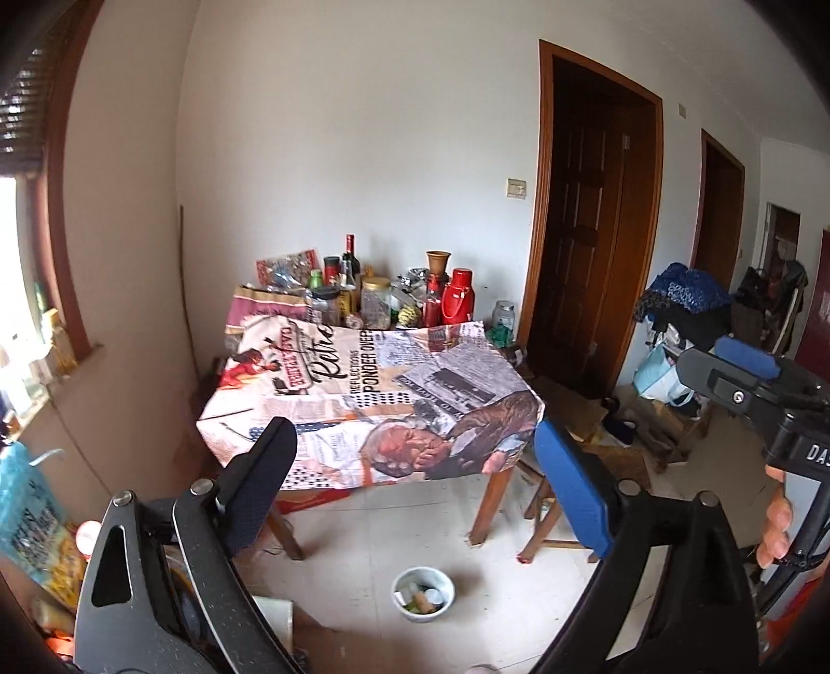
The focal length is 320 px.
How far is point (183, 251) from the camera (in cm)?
105.0
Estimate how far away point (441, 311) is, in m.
1.060
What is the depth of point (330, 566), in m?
0.907
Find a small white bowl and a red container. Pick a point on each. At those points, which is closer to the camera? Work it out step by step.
Small white bowl: pixel (425, 576), depth: about 80.6 cm
Red container: pixel (459, 298), depth: about 99.3 cm
Comparison: 80.6 < 99.3
Closer: small white bowl
